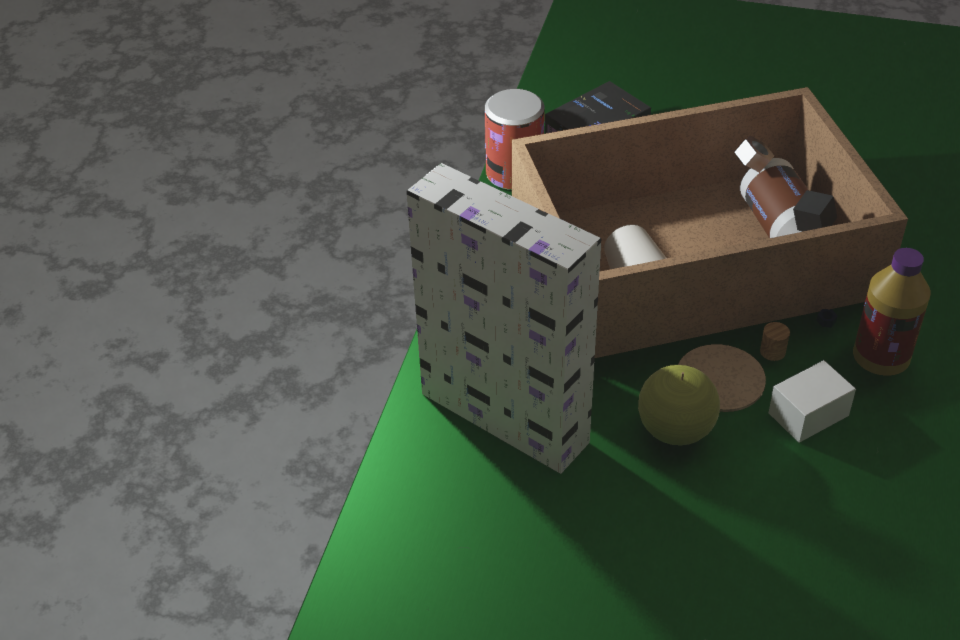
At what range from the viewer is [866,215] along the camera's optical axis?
1533 millimetres

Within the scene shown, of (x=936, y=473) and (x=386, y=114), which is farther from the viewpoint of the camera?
(x=386, y=114)

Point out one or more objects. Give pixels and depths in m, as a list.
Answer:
- bottle (892, 315): 1.400 m
- block (811, 401): 1.380 m

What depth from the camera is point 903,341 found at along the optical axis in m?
1.425

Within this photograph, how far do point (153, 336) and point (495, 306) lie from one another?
1.706 meters

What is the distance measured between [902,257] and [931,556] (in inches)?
12.11

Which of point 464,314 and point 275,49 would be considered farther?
point 275,49

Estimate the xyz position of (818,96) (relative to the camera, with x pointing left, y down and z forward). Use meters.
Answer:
(-0.467, -0.308, 1.833)

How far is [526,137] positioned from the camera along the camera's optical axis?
1584 millimetres

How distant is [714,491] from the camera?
1.354 meters

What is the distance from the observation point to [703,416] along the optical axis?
4.431 feet

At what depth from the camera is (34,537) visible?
245.9 cm

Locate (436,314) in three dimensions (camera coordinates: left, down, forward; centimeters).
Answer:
(4.4, -0.6, 134.6)

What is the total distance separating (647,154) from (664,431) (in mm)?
422

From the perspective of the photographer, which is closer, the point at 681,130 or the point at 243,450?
the point at 681,130

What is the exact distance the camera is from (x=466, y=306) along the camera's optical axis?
1.304 meters

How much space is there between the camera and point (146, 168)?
323.4 cm

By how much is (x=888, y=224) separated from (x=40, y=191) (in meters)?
2.289
